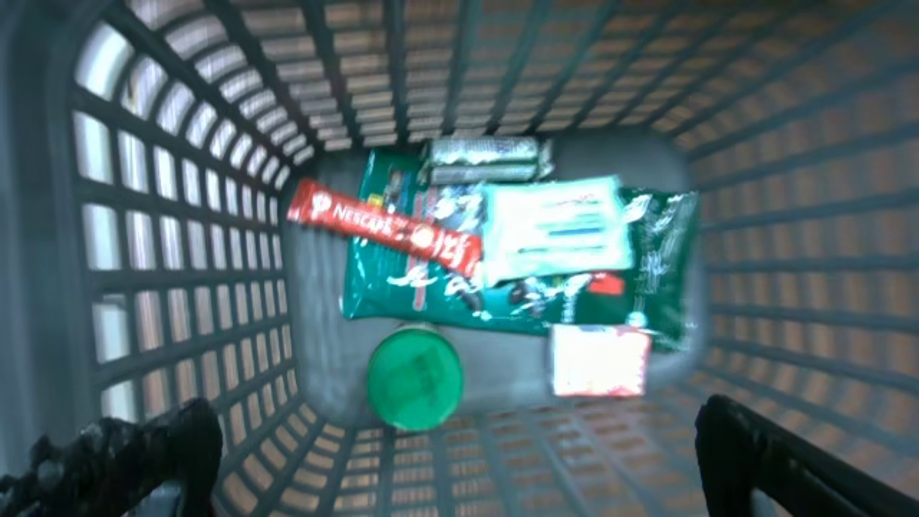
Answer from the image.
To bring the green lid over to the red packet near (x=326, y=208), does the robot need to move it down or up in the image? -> Up.
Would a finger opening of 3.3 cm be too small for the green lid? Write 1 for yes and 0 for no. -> 1
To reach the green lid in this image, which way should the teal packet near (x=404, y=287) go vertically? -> Down.
